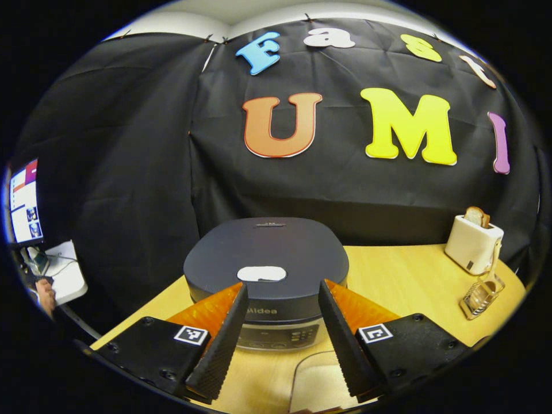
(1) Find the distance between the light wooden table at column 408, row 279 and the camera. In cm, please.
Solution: It's about 34 cm away.
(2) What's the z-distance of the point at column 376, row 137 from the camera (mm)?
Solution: About 467 mm.
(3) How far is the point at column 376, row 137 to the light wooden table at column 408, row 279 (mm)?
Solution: That's roughly 480 mm.
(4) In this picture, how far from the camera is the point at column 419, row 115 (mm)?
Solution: About 368 mm from the camera.
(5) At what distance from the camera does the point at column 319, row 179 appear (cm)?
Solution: 57 cm.
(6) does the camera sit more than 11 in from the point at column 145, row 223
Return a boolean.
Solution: true
